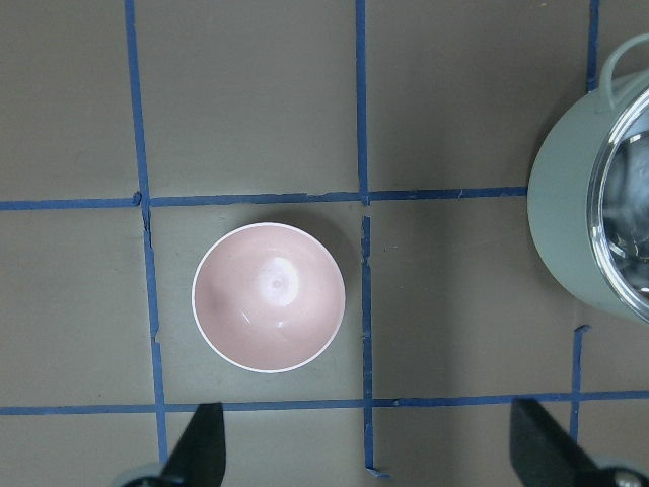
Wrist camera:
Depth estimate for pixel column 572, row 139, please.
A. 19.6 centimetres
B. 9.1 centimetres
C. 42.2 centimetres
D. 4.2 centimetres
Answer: C.
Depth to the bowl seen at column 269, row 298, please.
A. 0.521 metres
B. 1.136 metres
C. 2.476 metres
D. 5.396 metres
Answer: A.
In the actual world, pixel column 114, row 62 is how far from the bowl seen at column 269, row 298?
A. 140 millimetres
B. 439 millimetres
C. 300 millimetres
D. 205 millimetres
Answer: C.
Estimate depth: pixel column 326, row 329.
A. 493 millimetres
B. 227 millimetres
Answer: A.
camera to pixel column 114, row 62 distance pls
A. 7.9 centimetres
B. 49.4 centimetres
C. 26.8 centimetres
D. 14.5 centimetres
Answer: B.
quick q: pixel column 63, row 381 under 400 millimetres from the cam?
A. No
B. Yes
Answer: A.
